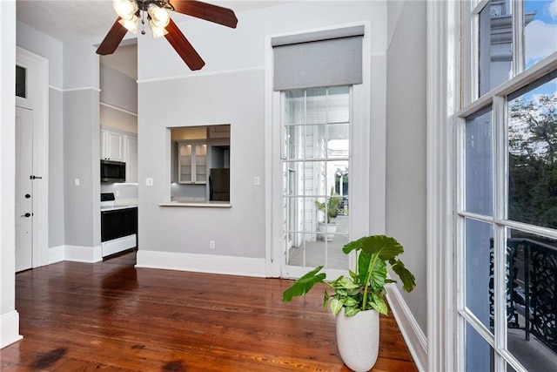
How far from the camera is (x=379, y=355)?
183 cm

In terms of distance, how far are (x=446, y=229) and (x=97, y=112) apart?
4754 millimetres

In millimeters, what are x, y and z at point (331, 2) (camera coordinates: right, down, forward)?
(605, -2110, 3125)

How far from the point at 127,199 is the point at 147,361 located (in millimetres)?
4248

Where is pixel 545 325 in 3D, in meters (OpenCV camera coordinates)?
(0.79, 0.41, 0.81)

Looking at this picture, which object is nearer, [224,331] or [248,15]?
[224,331]

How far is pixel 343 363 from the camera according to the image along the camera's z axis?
1.73 meters

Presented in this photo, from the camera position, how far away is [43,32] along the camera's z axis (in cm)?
388

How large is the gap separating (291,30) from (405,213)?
8.21 ft

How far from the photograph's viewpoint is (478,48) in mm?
1155

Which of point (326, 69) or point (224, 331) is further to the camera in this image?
point (326, 69)

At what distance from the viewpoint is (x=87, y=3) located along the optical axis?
3279mm

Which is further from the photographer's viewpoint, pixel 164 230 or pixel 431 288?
pixel 164 230

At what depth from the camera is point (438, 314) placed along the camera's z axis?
1406 millimetres

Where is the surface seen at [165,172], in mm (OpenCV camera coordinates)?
(-1545, -179, 3729)

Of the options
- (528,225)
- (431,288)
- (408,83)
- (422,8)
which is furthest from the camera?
(408,83)

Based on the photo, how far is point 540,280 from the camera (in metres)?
0.82

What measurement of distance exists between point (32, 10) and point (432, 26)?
15.0 feet

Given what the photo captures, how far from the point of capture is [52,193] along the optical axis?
4031mm

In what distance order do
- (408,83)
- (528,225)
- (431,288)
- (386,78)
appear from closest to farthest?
(528,225), (431,288), (408,83), (386,78)

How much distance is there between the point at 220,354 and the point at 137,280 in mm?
1920

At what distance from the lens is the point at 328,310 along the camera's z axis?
8.16ft

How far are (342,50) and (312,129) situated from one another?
36.4 inches
